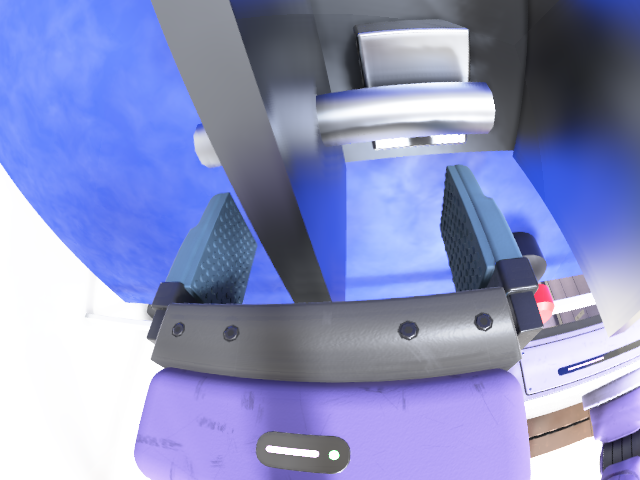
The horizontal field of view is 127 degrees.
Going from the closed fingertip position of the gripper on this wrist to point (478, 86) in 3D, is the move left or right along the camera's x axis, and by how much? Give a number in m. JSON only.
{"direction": "right", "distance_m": 0.051}

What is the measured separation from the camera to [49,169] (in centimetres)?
24.6

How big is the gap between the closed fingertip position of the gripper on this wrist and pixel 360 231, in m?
0.171

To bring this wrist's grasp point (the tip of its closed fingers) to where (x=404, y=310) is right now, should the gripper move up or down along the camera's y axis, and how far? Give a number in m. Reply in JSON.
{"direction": "down", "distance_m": 0.030}

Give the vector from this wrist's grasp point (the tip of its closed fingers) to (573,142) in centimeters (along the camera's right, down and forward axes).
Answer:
(11.6, -3.4, -3.3)

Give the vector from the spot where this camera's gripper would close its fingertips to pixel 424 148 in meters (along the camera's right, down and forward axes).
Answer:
(0.061, -0.047, 0.046)

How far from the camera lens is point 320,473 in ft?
0.138

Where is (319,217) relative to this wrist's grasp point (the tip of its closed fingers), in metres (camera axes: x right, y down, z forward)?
(-0.009, 0.007, -0.045)

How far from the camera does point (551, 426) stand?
23.09 inches

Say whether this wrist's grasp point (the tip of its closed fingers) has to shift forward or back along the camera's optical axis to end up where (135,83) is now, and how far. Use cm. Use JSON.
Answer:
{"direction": "forward", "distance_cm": 5.1}

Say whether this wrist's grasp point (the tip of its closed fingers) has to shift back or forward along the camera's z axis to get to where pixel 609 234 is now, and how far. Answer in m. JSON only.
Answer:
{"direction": "back", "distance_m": 0.050}

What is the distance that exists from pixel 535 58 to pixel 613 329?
0.146 metres

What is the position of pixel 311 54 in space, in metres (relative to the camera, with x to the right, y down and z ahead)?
(-0.003, -0.075, 0.100)

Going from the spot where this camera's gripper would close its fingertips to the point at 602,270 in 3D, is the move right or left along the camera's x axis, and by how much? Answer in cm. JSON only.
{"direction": "right", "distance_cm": 12.0}

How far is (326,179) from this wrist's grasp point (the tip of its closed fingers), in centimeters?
2.8

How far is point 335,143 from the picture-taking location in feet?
0.353

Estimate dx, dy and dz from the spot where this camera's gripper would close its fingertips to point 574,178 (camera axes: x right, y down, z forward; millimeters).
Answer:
(119, -17, -28)

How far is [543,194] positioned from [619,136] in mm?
75

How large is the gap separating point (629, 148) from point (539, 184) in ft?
0.266

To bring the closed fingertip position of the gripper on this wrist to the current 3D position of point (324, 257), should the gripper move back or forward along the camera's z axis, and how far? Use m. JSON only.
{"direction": "back", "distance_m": 0.043}
